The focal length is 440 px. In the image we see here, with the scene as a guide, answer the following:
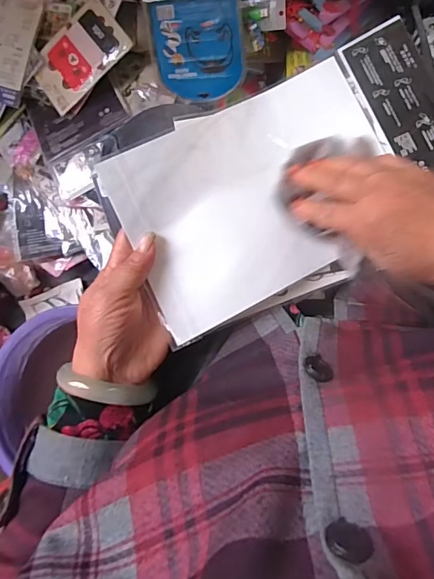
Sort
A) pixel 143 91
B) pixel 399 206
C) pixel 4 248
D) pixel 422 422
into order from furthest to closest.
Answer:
pixel 4 248, pixel 143 91, pixel 399 206, pixel 422 422

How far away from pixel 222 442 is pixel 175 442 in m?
0.025

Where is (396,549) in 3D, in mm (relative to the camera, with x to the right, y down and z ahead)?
(69, 94, 188)

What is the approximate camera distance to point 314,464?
0.218 metres

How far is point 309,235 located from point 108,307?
167 mm

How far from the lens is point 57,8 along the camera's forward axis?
0.712 m

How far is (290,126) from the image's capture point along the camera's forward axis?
1.150 ft

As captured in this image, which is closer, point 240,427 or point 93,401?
point 240,427

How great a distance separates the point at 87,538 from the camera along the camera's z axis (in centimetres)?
24.4

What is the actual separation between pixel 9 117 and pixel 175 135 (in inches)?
22.71

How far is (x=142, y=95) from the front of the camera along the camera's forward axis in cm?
71.8

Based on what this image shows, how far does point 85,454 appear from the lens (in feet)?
1.128

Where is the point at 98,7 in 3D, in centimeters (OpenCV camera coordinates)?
(-20.4, -48.4, 67.8)

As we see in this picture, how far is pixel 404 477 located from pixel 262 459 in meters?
0.063

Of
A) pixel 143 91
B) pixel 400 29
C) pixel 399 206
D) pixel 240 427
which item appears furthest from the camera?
pixel 143 91

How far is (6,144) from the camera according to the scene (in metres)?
0.780

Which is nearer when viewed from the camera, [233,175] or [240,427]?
[240,427]

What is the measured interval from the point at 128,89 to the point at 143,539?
27.00 inches

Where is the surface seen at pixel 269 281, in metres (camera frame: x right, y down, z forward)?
(0.044, -0.012, 0.368)

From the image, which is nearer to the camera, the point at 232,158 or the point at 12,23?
the point at 232,158

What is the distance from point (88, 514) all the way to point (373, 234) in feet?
0.743

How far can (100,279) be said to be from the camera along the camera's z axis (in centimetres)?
35.0

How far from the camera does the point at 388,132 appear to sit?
33.7cm
